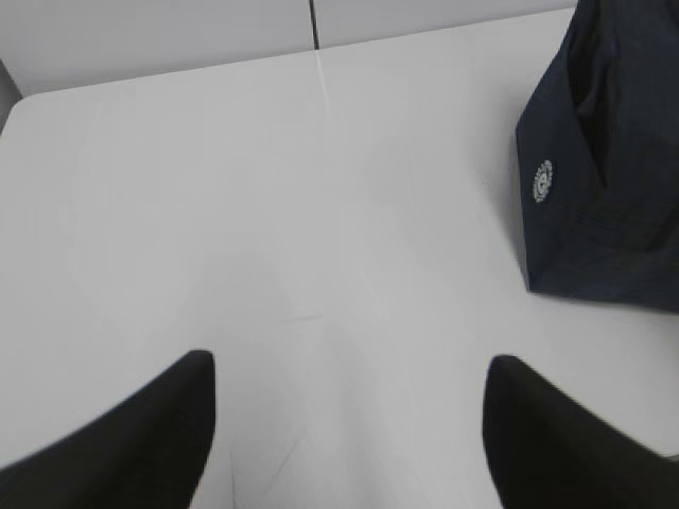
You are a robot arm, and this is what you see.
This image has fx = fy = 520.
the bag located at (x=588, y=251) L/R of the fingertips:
Right.
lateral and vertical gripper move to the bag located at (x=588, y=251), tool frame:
15 cm to the right; 5 cm down.
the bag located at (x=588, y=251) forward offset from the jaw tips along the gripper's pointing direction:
20 cm.
